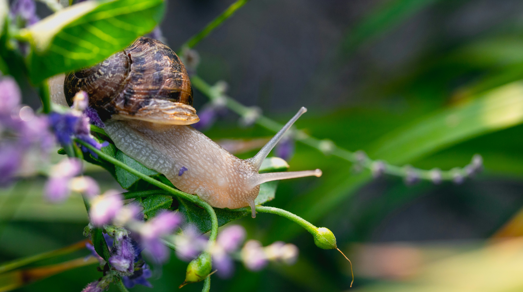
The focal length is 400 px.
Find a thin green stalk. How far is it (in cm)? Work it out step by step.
Location: (326, 143)
Edges: (192, 85), (466, 175)
Apparent size = √((466 − 192)² + (175 − 85)²) = 288 px
Real size ≈ 7.0 cm
Distance = focal length × real size / apparent size = 400 × 7.0 / 288 = 9.7 cm
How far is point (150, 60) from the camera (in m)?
0.065
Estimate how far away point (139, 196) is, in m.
0.056
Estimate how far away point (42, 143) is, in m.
0.039
